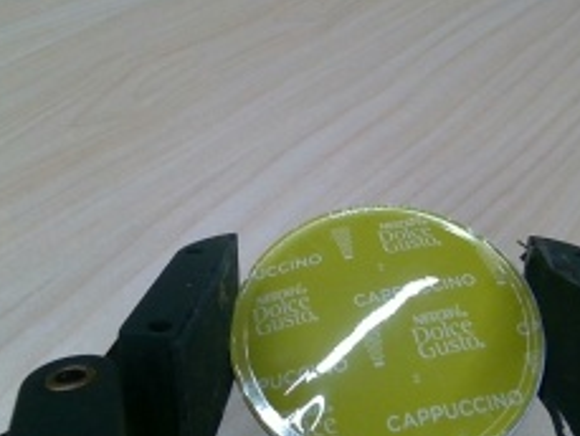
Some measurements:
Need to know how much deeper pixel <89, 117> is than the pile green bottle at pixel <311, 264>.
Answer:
Pile green bottle not found
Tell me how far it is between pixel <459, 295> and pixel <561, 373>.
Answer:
2.1 centimetres
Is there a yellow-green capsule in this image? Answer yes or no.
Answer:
Yes
